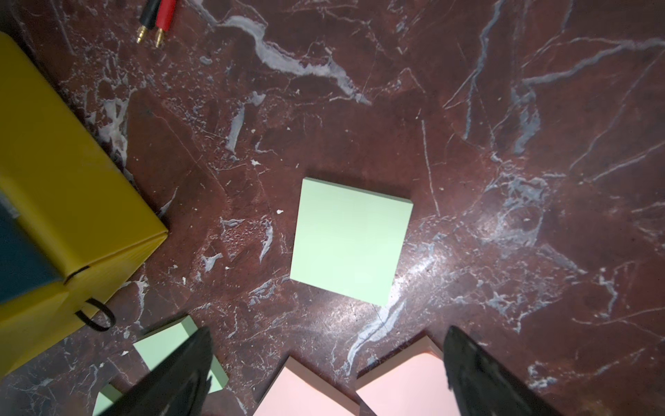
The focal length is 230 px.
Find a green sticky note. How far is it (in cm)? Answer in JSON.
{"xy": [352, 224], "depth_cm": 16.8}
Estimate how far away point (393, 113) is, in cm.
15.3
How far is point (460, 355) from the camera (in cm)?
8.4
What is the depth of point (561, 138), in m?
0.137
